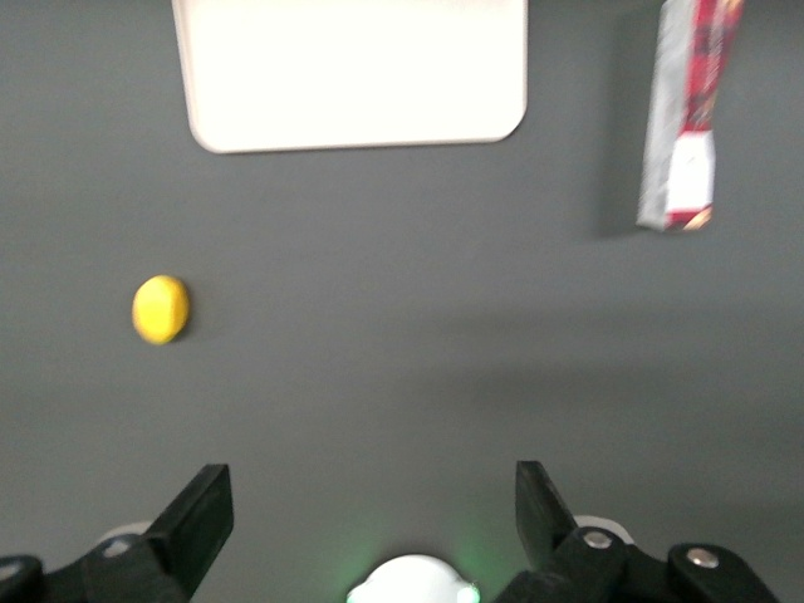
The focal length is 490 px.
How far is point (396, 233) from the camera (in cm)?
57.6
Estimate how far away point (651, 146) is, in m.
0.537
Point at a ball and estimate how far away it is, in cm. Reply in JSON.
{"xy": [161, 309], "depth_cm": 58.1}
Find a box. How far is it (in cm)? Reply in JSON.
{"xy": [684, 118], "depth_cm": 49.5}
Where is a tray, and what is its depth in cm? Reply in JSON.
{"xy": [353, 70], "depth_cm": 54.1}
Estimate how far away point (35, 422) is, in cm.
64.4
